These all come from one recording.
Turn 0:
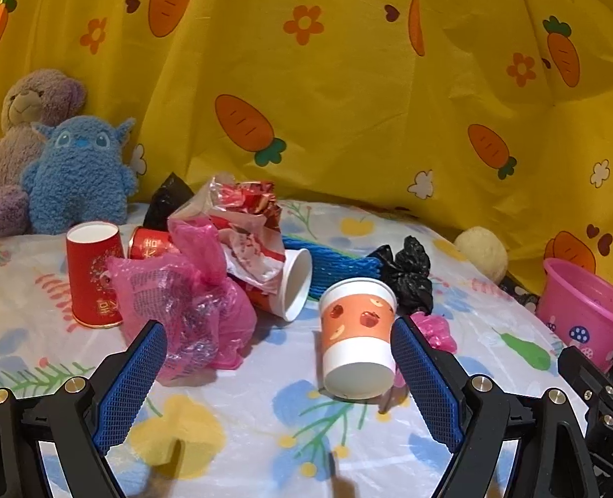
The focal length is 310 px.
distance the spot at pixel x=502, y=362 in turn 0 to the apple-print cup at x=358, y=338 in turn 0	8.1 inches
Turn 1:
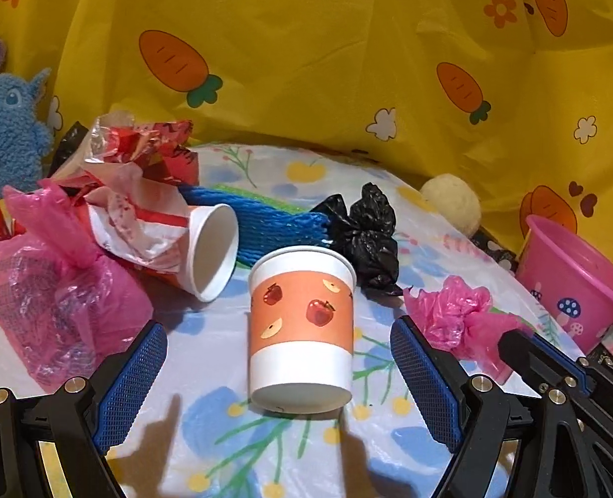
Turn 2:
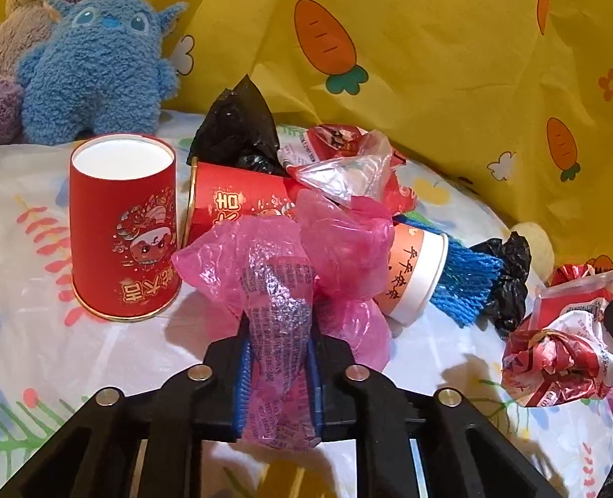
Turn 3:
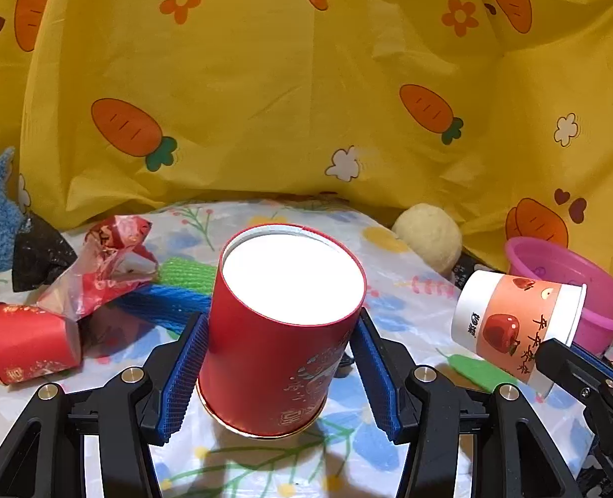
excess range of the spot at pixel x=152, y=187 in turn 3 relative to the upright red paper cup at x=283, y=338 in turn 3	14.7 inches
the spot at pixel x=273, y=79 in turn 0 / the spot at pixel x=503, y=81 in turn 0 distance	20.6 inches
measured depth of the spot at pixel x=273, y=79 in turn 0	19.4 inches
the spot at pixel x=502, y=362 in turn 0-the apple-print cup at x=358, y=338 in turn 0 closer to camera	The apple-print cup at x=358, y=338 in turn 0
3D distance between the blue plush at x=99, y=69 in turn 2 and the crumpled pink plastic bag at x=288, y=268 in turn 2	11.5 inches
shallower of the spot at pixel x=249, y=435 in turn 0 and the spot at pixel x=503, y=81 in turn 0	The spot at pixel x=249, y=435 in turn 0
